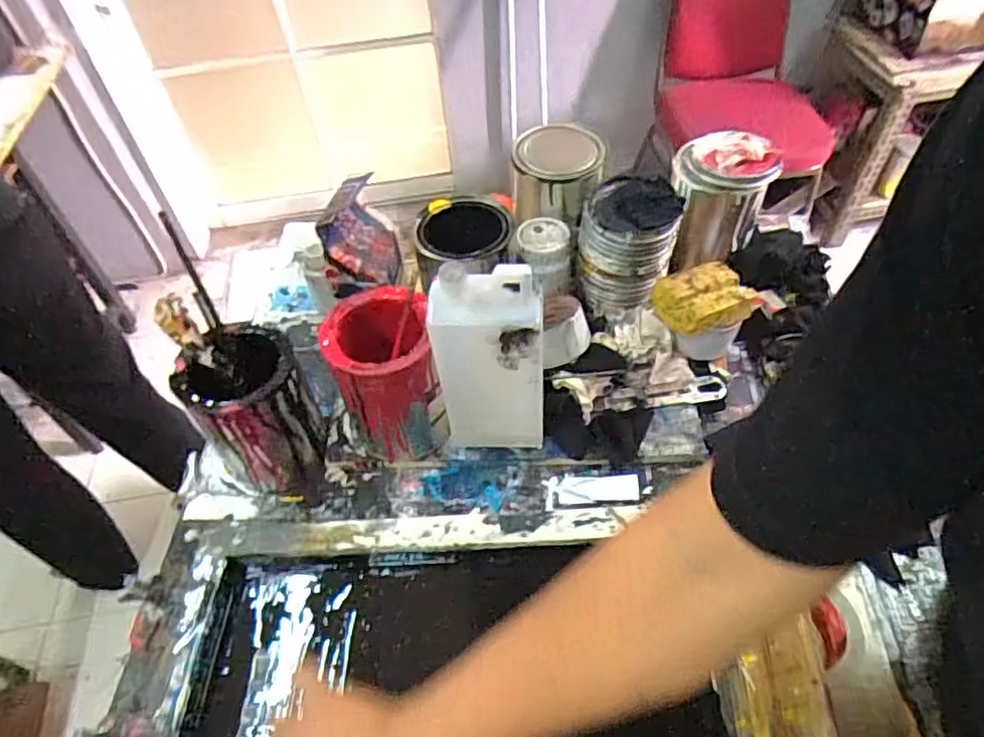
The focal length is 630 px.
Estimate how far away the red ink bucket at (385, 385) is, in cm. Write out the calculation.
Endpoints: (368, 289), (390, 461)
True size ≈ 17.4 cm
Apparent size = √((390 - 368)² + (461 - 289)²) = 173 px
Distance from the camera = focal length · true size / apparent size = 630 · 17.4 / 173 = 63.4 cm
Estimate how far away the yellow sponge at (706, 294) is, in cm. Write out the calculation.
Endpoints: (659, 320), (753, 290)
True size ≈ 10.6 cm
Apparent size = √((753 - 659)² + (320 - 290)²) = 99 px
Distance from the camera = focal length · true size / apparent size = 630 · 10.6 / 99 = 67.5 cm
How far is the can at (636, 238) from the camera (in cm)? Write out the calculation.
Endpoints: (643, 176), (607, 320)
True size ≈ 16.9 cm
Apparent size = √((643 - 607)² + (320 - 176)²) = 148 px
Distance from the camera = focal length · true size / apparent size = 630 · 16.9 / 148 = 71.9 cm
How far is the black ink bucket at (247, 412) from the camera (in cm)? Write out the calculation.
Endpoints: (203, 333), (321, 495)
True size ≈ 19.8 cm
Apparent size = √((321 - 203)² + (495 - 333)²) = 200 px
Distance from the camera = focal length · true size / apparent size = 630 · 19.8 / 200 = 62.4 cm
